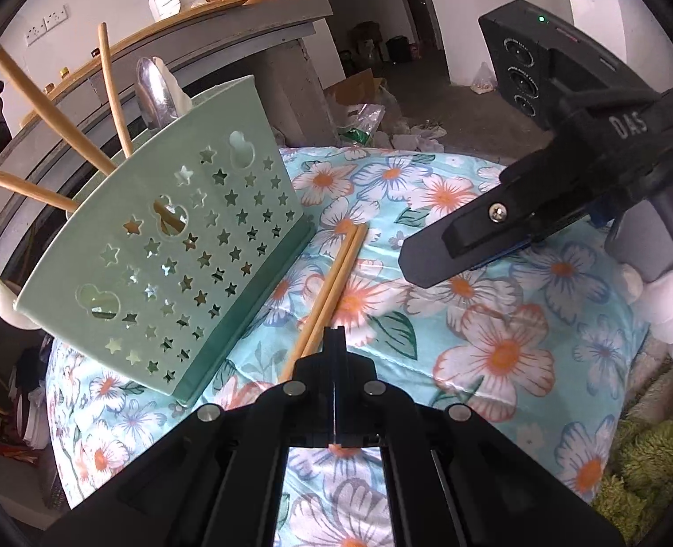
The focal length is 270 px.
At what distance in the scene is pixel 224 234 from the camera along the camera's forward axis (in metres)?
0.158

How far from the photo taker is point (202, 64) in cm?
33.9

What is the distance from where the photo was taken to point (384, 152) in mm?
281

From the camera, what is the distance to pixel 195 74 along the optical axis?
34.2 centimetres

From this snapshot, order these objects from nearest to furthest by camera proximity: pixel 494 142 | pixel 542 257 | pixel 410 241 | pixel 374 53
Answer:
pixel 410 241
pixel 542 257
pixel 494 142
pixel 374 53

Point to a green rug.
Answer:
(634, 474)

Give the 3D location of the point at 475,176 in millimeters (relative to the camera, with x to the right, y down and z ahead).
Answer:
(129, -88, 216)

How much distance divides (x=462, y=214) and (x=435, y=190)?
0.529ft

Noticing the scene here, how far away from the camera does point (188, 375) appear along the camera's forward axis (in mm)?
157

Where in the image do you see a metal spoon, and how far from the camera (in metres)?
(153, 92), 0.091 metres

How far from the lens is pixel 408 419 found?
2.55 inches

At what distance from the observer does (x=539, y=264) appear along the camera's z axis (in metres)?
0.143

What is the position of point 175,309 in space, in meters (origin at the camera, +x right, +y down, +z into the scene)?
(-0.095, 0.022, 0.140)

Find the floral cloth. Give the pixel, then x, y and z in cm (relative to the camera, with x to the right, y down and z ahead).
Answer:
[510,363], at (9.0, 4.7, 11.6)

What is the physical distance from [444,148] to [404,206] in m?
1.235

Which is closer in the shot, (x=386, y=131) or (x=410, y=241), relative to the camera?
(x=410, y=241)

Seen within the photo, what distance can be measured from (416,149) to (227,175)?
1147 millimetres

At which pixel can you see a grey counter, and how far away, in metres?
(244,44), 0.382 metres

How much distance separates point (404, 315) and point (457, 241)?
0.285 feet

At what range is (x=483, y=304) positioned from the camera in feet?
0.472

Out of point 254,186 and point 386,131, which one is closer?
point 254,186
